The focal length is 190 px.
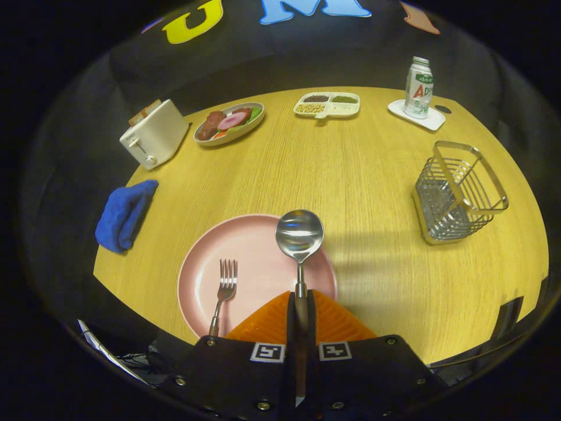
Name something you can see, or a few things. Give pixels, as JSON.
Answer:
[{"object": "spoon", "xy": [300, 233]}]

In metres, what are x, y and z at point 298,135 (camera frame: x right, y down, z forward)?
(0.034, -0.179, 0.361)

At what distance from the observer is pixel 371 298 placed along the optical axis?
166mm

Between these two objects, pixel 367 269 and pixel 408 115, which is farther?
pixel 408 115

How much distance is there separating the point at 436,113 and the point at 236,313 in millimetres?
646

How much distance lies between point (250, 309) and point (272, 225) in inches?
4.84

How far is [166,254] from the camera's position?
27.2cm

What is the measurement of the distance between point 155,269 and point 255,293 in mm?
198

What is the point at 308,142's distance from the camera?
34.0cm

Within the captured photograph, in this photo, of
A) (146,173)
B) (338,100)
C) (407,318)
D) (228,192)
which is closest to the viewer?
(407,318)

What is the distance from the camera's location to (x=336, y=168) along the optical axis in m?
0.287

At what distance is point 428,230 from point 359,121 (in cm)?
31.1

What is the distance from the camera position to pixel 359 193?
24.8 centimetres

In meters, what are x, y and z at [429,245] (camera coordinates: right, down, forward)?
(0.183, 0.050, 0.176)

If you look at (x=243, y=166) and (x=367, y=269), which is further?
(x=243, y=166)

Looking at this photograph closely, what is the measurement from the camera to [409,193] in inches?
8.87

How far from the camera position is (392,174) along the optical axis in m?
0.251

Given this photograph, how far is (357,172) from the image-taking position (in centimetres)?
27.1
